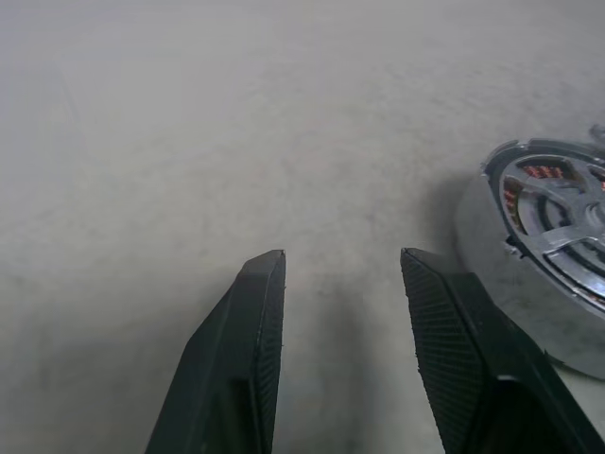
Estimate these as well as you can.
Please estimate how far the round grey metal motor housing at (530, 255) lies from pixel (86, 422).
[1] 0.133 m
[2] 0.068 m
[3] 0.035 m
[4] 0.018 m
[1]
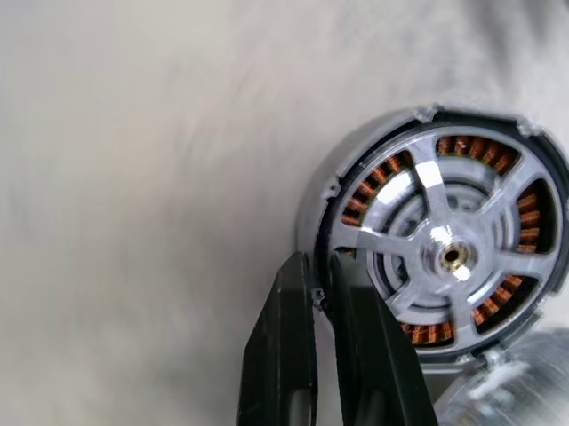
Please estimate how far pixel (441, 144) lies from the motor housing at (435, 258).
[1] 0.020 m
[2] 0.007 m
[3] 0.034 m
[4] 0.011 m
[3]
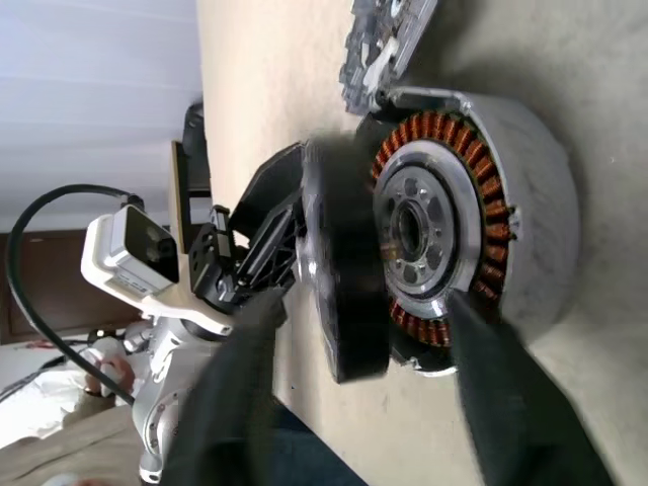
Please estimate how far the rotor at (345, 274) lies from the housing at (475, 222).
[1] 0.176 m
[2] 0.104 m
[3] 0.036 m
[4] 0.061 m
[3]
